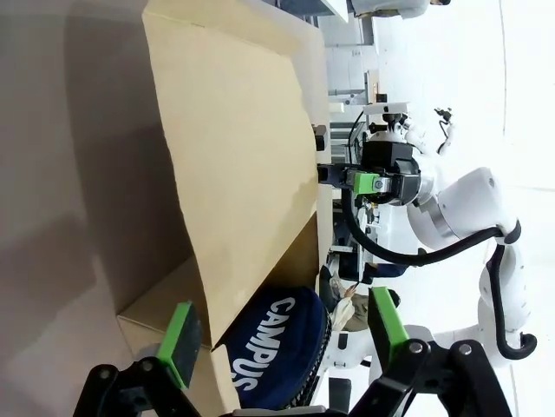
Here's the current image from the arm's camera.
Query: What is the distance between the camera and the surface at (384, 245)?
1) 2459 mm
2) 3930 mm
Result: 1
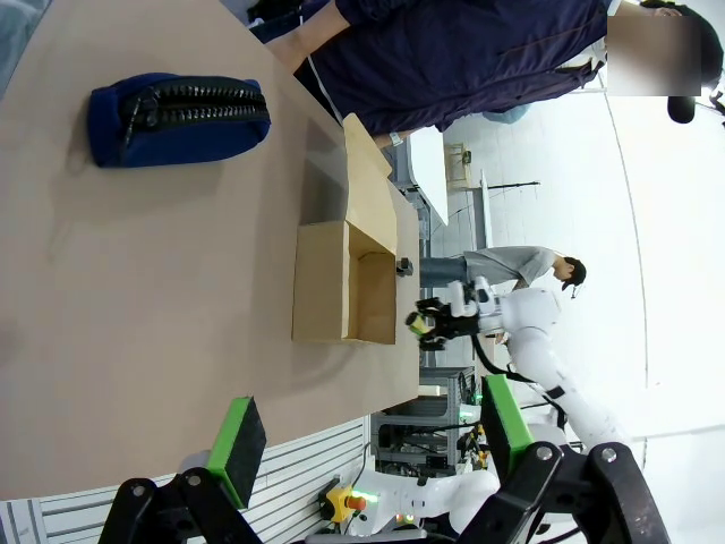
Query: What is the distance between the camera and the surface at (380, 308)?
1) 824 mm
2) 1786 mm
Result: 1
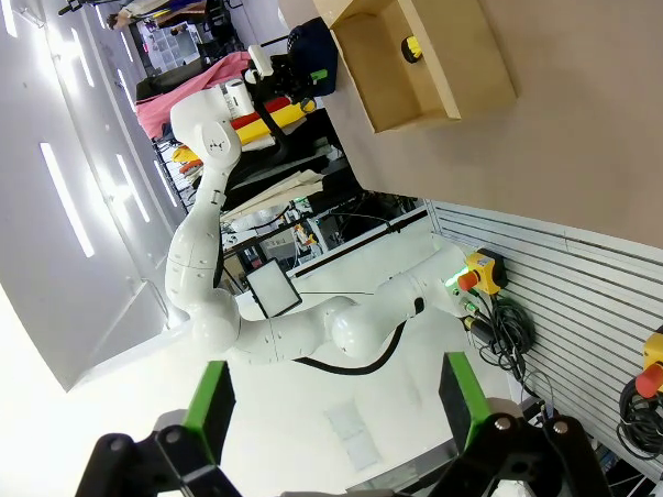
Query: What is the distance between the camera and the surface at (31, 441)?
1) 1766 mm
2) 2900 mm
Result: 1
